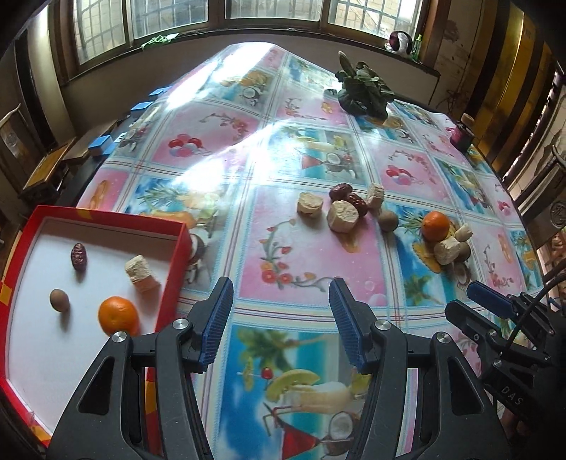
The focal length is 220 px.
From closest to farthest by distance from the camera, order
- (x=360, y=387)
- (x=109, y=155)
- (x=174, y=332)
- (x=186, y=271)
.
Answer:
(x=174, y=332)
(x=360, y=387)
(x=186, y=271)
(x=109, y=155)

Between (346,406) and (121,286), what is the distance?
0.681ft

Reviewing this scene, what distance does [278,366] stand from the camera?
136 mm

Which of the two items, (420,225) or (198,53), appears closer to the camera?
(420,225)

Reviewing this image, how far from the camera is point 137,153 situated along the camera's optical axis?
0.232 m

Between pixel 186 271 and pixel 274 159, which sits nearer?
pixel 186 271

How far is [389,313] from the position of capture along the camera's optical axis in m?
0.162

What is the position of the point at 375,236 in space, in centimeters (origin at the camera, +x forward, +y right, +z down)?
(20.8, 9.7, 0.5)

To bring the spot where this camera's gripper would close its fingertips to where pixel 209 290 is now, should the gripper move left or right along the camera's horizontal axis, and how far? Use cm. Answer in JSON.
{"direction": "left", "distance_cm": 5.7}

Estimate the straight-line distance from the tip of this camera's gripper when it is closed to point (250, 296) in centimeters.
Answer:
4.6

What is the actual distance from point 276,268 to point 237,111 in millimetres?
255

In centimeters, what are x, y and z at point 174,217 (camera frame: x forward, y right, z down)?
(20.5, -10.9, -1.4)

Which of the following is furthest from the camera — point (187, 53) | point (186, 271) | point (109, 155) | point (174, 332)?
point (187, 53)

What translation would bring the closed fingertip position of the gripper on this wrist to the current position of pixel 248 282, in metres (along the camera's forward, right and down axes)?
(0.043, -0.025, 0.007)

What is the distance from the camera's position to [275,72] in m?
0.366

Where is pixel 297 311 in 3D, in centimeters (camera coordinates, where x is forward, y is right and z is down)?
(16.2, 1.3, 6.3)

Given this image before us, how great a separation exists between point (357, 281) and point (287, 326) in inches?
2.86

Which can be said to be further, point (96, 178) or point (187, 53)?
point (187, 53)

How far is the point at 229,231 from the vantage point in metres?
0.200

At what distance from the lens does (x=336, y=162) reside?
0.879ft

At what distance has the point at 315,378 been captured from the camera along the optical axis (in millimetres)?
132

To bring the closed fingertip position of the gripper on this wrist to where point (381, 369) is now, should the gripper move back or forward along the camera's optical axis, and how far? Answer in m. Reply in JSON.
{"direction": "back", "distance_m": 0.077}

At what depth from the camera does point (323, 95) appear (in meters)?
0.398

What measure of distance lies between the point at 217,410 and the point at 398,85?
1.539m

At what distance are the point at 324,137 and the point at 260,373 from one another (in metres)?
0.306

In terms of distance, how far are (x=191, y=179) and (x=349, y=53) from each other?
121.1 cm

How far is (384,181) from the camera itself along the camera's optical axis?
256 millimetres
